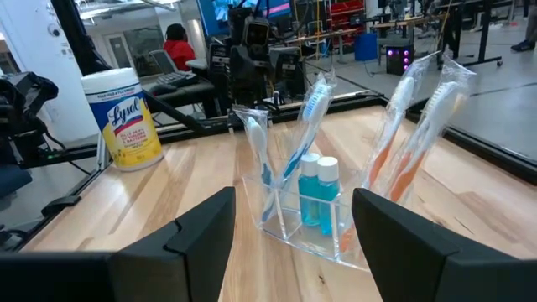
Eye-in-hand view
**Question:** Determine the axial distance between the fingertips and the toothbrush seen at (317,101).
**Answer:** approximately 17.7 cm

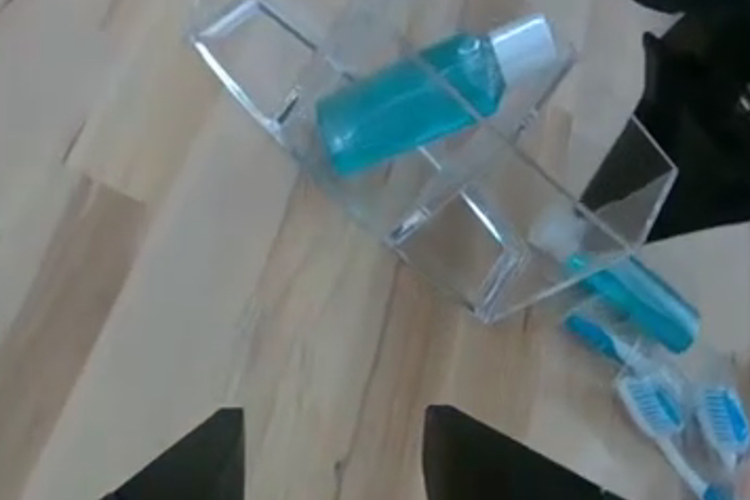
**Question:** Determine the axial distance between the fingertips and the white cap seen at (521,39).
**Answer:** approximately 15.4 cm

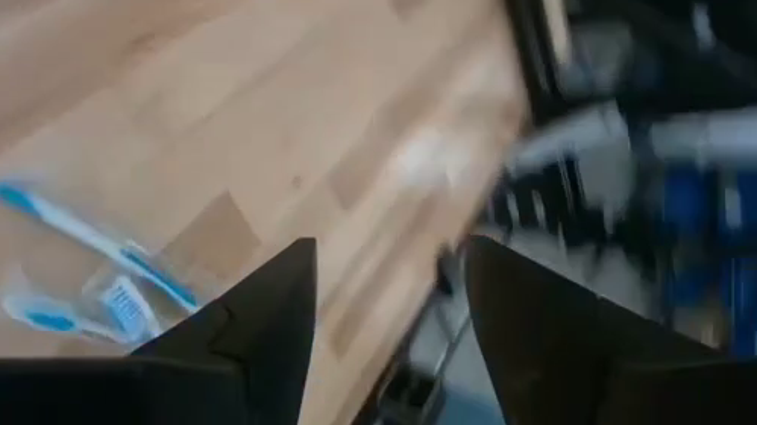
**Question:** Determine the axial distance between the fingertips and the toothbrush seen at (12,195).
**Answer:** approximately 10.3 cm

